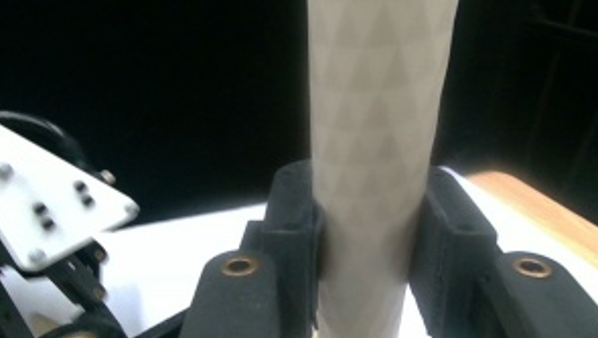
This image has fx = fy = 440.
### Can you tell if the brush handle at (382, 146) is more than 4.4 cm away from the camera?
yep

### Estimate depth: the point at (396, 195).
about 8.1 cm

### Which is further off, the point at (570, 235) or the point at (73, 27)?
the point at (73, 27)

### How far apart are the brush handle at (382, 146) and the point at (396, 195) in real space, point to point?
about 1.1 cm

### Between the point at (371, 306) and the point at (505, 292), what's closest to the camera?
the point at (505, 292)

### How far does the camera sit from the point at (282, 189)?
about 9.4 cm

